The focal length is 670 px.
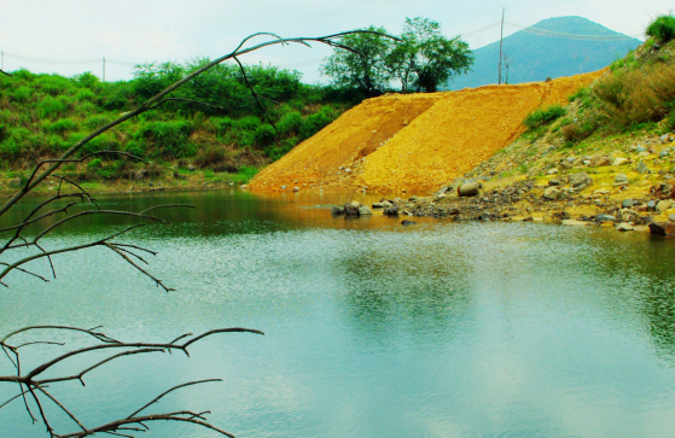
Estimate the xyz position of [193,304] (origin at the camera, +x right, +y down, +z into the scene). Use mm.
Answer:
(-1467, 869, 6686)

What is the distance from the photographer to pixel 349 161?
25.0 metres

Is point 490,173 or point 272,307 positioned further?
point 490,173

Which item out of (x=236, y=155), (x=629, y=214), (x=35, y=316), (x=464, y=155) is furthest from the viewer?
(x=236, y=155)

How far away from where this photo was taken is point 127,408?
4.09 meters

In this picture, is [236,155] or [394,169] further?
[236,155]

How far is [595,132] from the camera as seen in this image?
15.9m

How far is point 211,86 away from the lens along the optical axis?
32370 millimetres

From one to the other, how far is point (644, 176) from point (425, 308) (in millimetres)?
7872

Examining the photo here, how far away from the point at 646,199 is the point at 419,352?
26.3ft

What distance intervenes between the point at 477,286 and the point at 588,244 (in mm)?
2994

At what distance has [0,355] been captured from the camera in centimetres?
499

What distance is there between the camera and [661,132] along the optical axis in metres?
13.9

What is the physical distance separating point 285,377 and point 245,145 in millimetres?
27353

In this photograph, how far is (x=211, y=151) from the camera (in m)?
30.0

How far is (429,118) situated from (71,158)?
23382 millimetres

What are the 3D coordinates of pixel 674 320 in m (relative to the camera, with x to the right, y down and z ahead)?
(2.79, 0.85, 5.88)

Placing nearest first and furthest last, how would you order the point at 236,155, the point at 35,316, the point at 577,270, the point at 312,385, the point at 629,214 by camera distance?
the point at 312,385 → the point at 35,316 → the point at 577,270 → the point at 629,214 → the point at 236,155

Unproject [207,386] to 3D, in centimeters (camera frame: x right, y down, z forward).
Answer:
(-91, 116, 456)

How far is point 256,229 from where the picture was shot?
491 inches

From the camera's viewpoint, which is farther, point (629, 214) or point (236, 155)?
point (236, 155)

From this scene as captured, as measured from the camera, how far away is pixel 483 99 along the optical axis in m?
24.5

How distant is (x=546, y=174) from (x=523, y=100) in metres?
9.69
